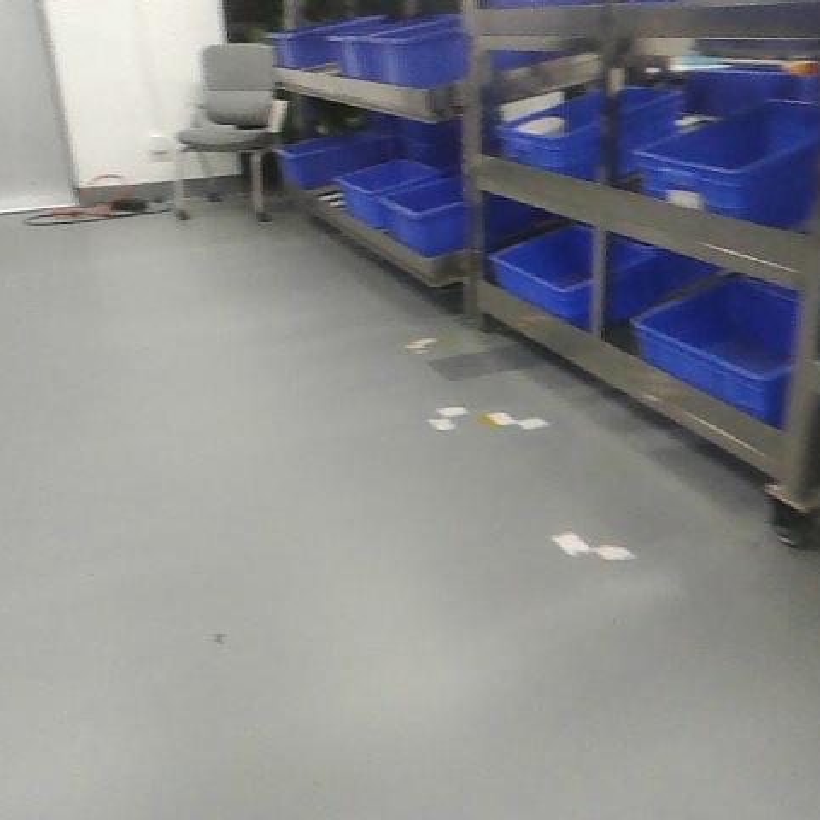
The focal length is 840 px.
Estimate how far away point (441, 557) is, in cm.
167.7
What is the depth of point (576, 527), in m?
1.754
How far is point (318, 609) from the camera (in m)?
1.527
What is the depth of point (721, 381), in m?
1.781
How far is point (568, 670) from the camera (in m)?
1.369
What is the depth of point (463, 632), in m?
1.452
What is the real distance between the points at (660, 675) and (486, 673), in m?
0.279
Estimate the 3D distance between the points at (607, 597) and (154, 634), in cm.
81.2
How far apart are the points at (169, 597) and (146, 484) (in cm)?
47.9
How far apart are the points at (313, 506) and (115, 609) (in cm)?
46.8
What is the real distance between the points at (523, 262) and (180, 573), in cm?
151.9
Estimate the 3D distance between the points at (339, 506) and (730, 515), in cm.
84.1
